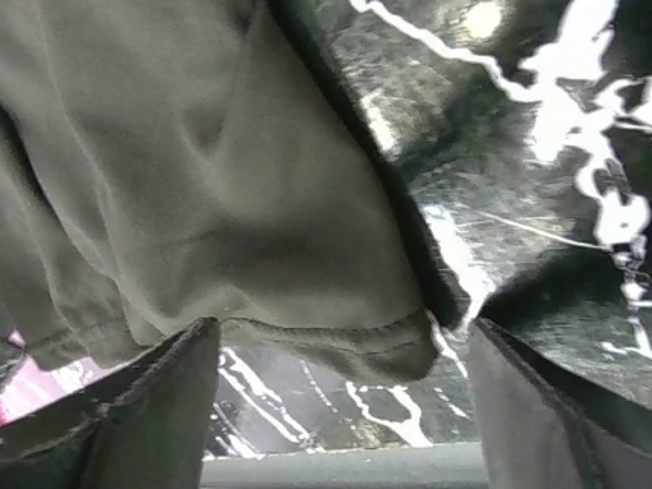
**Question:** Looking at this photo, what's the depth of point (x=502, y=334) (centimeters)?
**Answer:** About 12.8 cm.

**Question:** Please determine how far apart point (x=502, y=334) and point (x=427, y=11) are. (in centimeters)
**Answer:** That's roughly 6.8 cm.

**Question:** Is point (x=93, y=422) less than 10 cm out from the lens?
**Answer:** Yes

